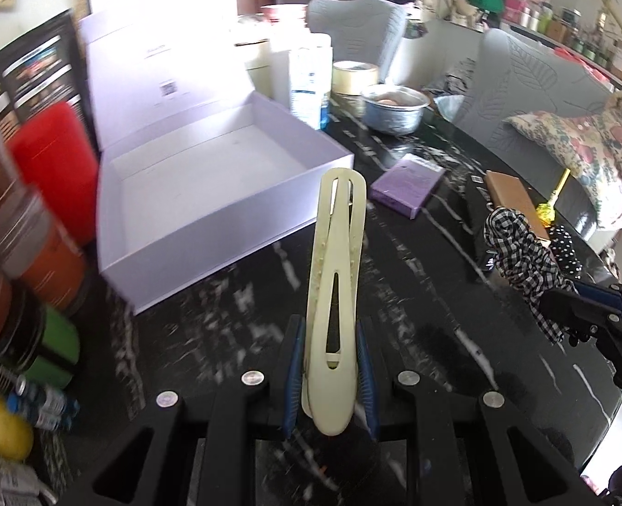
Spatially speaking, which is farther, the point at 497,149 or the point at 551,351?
the point at 497,149

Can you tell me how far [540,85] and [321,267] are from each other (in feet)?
2.02

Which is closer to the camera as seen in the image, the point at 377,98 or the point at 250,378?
the point at 250,378

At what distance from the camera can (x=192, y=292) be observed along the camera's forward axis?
216 millimetres

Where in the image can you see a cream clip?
[334, 280]

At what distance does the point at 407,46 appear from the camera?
1.65 meters

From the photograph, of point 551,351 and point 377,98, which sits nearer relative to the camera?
point 551,351

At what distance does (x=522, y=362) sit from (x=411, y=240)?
14.7 cm

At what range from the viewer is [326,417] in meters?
0.10

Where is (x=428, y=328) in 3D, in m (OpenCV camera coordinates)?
(0.087, 0.056, 0.193)

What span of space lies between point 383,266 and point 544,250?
0.427 ft

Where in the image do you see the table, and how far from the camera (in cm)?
[236, 307], 20.8 cm

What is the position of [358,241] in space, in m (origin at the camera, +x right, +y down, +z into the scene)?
(0.021, -0.005, 0.122)

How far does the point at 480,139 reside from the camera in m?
0.50

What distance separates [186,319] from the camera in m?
0.20

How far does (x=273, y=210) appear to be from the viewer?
0.22 metres

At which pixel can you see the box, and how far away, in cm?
(217, 177), 30.4 cm

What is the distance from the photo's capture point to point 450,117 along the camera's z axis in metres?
1.48

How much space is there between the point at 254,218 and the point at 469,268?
190 mm

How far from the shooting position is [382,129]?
1.159 ft
